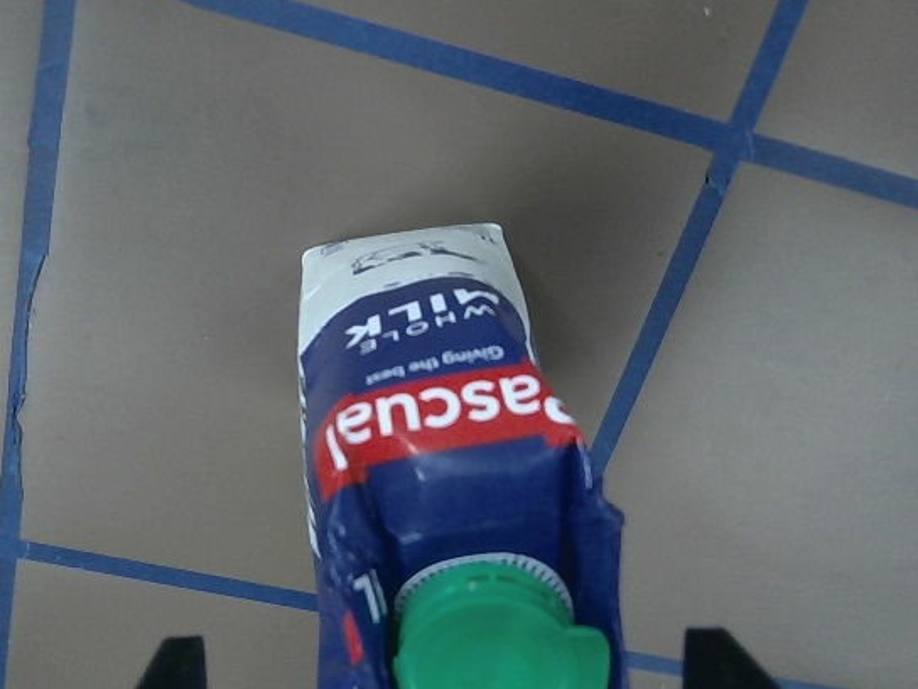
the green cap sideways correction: Right 0.7 cm.
